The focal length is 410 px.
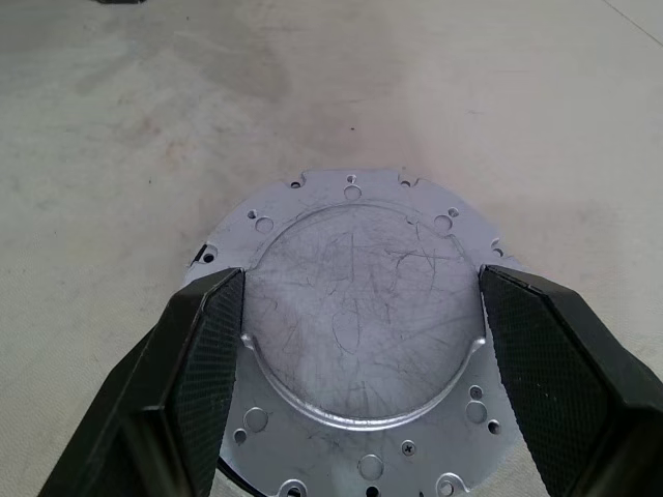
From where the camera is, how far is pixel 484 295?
0.09 meters

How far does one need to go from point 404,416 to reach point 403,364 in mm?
10

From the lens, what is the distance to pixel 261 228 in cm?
10.6

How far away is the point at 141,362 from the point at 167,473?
0.02 meters

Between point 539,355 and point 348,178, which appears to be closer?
point 539,355

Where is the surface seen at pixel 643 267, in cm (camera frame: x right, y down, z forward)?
(9.5, 0.6, 12.1)

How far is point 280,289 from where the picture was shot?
0.10m

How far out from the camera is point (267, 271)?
99 mm

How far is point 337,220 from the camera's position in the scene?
0.10 m

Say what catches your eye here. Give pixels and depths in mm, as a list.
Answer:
- lid (357,311): 93 mm

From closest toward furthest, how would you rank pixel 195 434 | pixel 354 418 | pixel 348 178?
pixel 195 434
pixel 354 418
pixel 348 178

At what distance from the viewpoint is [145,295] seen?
0.10 m

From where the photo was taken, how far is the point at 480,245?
10.3cm

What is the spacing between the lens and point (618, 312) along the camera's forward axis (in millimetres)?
114

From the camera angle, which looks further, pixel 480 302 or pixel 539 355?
pixel 480 302

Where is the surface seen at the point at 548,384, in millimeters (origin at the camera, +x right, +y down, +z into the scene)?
(36, 22, 65)

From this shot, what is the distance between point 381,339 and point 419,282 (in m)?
0.02
